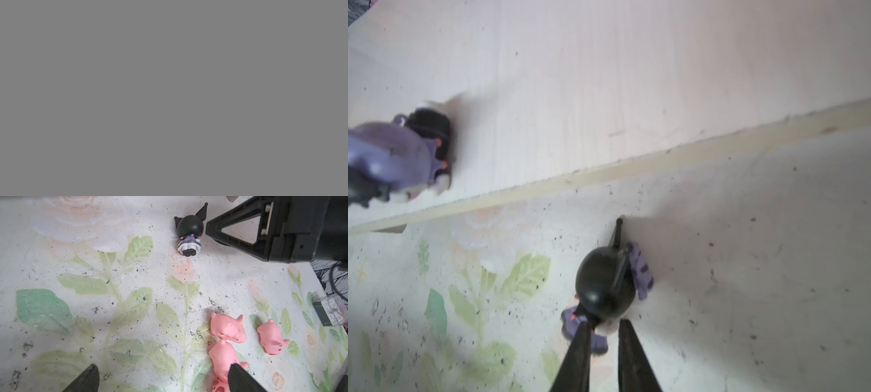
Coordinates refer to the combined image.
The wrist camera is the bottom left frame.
the pigs at column 227, row 330 camera distance: 7.1 inches
the pigs at column 227, row 330 span: 1.6 inches
